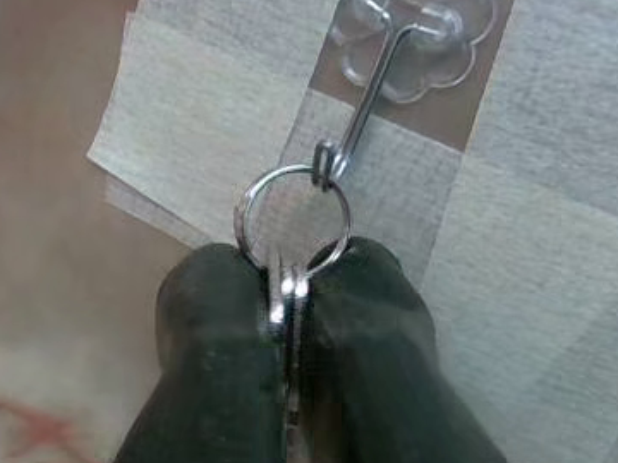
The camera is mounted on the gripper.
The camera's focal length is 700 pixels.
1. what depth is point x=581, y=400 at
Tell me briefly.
Point x=581, y=400 is at a depth of 10.0 cm.
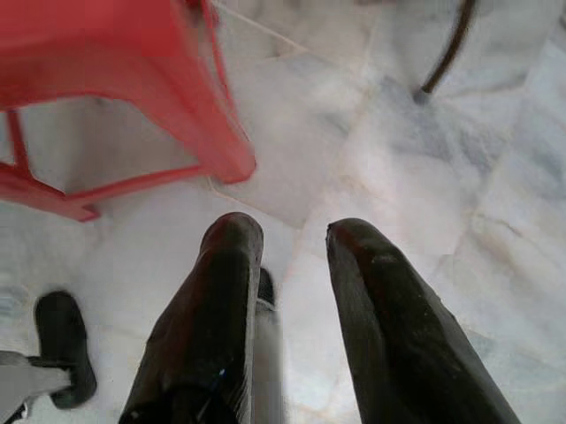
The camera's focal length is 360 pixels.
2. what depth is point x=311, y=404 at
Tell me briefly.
Point x=311, y=404 is at a depth of 60.4 cm.
